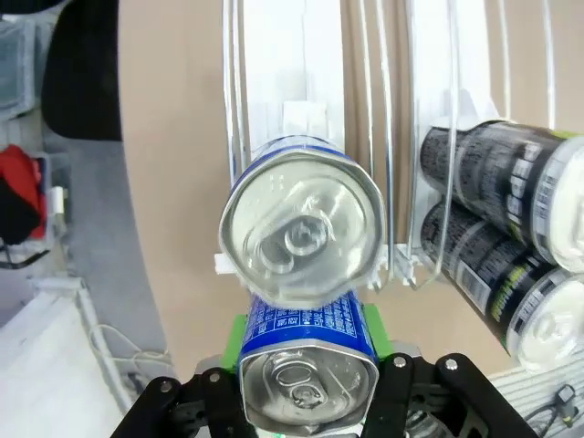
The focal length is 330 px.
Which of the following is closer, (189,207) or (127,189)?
(189,207)

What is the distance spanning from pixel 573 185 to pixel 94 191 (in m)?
1.376

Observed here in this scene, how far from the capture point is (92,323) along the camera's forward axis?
129.7 centimetres

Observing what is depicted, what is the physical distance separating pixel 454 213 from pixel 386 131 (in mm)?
74

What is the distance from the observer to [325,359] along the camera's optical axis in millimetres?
99

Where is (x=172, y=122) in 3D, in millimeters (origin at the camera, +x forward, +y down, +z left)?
(217, -81, 90)

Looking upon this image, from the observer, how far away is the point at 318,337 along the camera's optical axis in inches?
3.96

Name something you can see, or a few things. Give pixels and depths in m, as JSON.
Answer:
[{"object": "black cans", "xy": [502, 210], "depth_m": 0.129}]

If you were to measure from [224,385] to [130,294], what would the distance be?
4.535ft

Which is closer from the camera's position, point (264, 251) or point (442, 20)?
point (264, 251)

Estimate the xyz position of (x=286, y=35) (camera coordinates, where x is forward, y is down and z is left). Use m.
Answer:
(0.193, -0.134, 0.008)

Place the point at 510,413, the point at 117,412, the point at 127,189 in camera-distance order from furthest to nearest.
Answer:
the point at 117,412 → the point at 127,189 → the point at 510,413

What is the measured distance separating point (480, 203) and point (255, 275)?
123 mm

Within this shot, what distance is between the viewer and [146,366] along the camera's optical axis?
139.5 centimetres

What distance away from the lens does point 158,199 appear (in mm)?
237

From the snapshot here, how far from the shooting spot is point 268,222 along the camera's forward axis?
0.095 m

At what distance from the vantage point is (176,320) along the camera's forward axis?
0.910 feet

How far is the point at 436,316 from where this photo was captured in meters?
0.283
